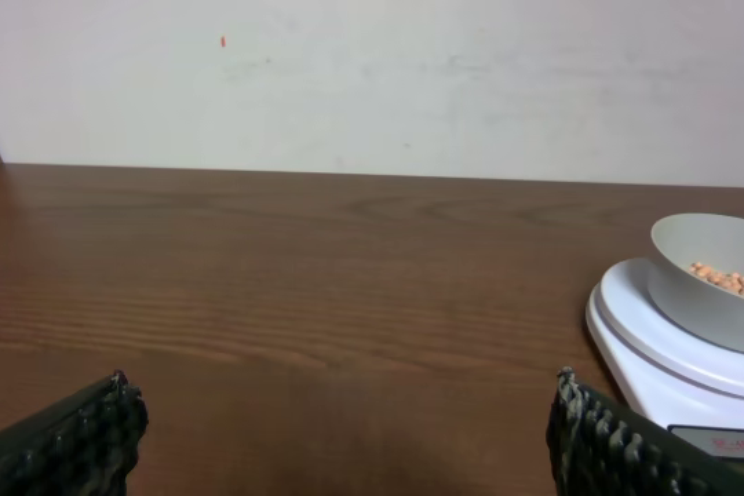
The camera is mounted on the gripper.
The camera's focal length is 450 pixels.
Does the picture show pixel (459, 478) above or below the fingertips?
In the picture, pixel (459, 478) is below the fingertips.
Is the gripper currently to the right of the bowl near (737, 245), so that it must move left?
no
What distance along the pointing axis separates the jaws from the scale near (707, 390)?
The approach-axis offset between the TCP and the scale near (707, 390) is 135 mm.
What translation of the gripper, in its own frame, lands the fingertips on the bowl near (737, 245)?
Using the gripper's own axes, the move from the fingertips to the bowl near (737, 245) is 290 mm to the right, 72 mm down and 230 mm forward.
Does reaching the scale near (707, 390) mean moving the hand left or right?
Aligning the TCP with the scale near (707, 390) requires a shift to the right.
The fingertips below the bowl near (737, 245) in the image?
Yes.
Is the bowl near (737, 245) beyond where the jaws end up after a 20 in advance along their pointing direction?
no
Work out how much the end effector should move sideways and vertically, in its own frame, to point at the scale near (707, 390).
Aligning the claw with the scale near (707, 390) in the tool frame takes 218 mm to the right and 124 mm down.
